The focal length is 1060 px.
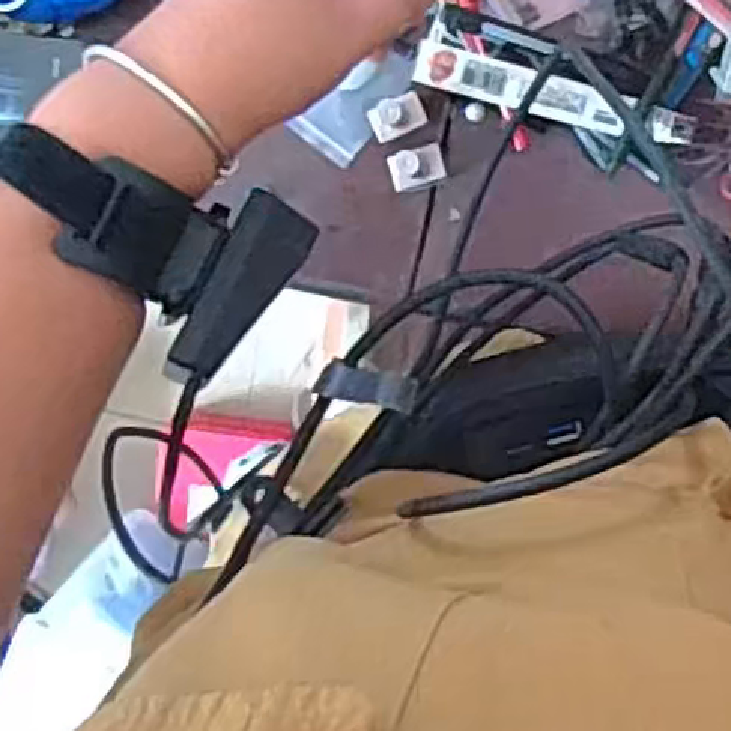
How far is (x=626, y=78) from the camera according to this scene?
615 mm

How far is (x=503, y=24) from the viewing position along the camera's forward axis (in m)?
0.605

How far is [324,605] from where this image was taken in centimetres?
23.5

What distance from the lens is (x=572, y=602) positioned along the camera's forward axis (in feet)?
0.745

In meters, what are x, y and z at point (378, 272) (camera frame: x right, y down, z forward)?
(0.009, -0.061, 0.677)

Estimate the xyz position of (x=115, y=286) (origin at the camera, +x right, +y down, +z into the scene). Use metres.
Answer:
(-0.081, -0.028, 0.361)

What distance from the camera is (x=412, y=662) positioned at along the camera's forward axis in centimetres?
20.6

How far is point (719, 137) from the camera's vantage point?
0.608 metres

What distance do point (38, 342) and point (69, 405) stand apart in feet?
0.095

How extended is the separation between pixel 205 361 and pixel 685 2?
1.306 ft

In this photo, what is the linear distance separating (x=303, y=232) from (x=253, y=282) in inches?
1.06

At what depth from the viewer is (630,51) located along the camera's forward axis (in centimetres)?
60.8

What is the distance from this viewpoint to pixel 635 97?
0.614 meters

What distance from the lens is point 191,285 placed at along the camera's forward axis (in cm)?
37.6

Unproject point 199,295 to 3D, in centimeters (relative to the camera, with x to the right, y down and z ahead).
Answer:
(-5.6, -2.6, 37.4)
